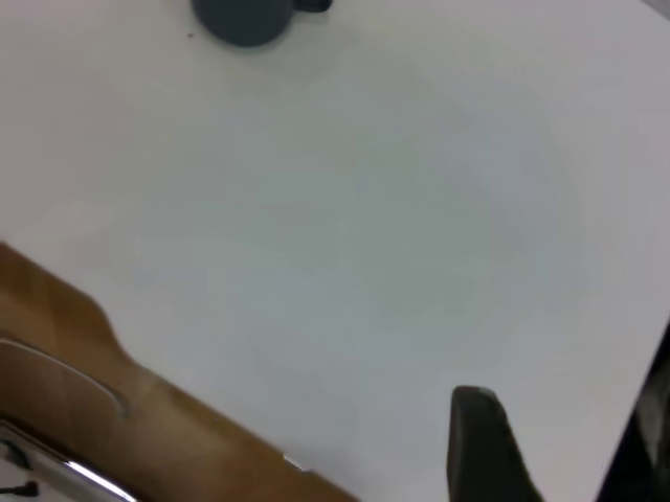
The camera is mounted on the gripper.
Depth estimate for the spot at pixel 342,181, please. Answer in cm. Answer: About 57.3 centimeters
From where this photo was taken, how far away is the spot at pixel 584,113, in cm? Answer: About 63.3 centimeters
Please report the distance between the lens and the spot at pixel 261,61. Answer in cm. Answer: About 58.4 centimeters
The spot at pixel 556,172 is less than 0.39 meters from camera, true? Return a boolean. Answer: False
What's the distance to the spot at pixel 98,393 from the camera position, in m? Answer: About 0.498 meters
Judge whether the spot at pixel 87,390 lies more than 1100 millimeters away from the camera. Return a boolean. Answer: False
